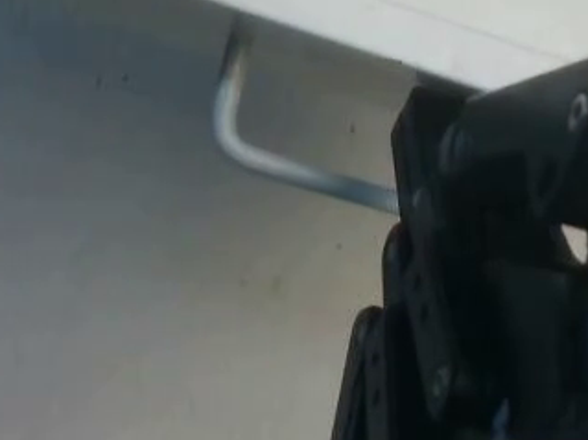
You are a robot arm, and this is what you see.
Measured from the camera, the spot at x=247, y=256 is 56.8 centimeters away.
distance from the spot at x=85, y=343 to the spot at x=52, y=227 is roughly 6.0 centimeters
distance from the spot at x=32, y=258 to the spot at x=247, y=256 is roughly 10.6 centimeters
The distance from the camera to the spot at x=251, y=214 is 56.7 centimeters.
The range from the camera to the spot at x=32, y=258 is 54.7 centimeters.
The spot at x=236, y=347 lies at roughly 56.9 centimeters from the camera.
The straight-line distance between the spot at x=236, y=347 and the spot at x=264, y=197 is 7.7 centimeters.
